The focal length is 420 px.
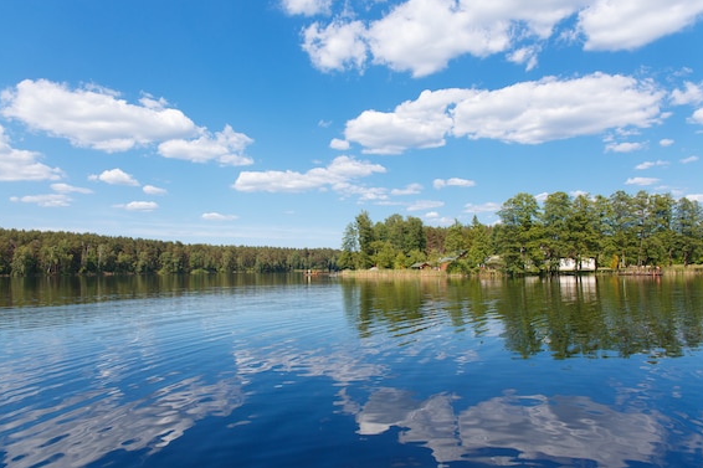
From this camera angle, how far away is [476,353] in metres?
19.3

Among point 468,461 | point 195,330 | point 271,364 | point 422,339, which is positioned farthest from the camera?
point 195,330

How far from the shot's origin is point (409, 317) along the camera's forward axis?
3211 centimetres

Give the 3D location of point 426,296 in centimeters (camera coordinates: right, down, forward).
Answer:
(914, 759, 5101)

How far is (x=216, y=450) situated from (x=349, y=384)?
581 cm

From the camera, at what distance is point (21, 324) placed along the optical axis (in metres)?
31.1

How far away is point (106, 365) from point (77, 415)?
21.5 feet

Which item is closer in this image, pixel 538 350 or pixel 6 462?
pixel 6 462

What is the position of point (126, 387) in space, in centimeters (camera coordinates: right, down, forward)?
(-812, 558, 1545)

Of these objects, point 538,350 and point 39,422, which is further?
point 538,350

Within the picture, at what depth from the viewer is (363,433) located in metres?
10.8

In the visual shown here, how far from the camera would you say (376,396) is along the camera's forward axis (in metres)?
13.6

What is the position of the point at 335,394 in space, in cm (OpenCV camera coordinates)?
(-50, 532, 1398)

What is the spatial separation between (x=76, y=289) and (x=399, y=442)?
258 ft

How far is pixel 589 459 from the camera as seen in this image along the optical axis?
9.15 metres

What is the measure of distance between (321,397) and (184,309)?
1214 inches

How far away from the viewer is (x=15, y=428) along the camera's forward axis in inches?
470

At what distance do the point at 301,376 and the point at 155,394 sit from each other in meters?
5.01

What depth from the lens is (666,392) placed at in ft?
43.3

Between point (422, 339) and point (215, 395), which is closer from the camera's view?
point (215, 395)

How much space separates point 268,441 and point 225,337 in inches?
626

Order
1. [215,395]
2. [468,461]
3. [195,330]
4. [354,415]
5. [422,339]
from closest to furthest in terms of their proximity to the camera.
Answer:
[468,461] → [354,415] → [215,395] → [422,339] → [195,330]

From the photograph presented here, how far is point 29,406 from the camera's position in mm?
13688
